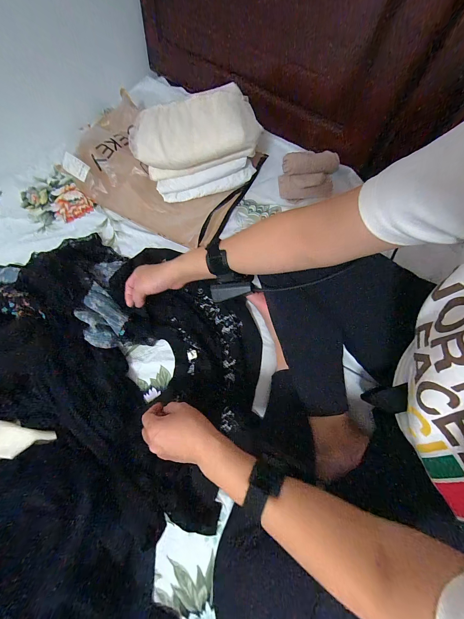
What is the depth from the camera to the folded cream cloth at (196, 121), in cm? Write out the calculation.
Edge pixels: (131, 150), (254, 114)
Physical size parallel to the image plane ≈ 27.9 cm
Size in pixels = √((254 - 131)² + (150 - 114)²) = 128 px
Focal length ≈ 240 px
Distance = focal length × physical size / size in pixels = 240 × 27.9 / 128 = 52.3 cm
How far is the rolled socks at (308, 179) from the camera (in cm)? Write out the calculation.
Edge pixels: (282, 166), (339, 166)
Physical size parallel to the image plane ≈ 13.1 cm
Size in pixels = 339 - 282 = 57 px
Distance = focal length × physical size / size in pixels = 240 × 13.1 / 57 = 55.2 cm
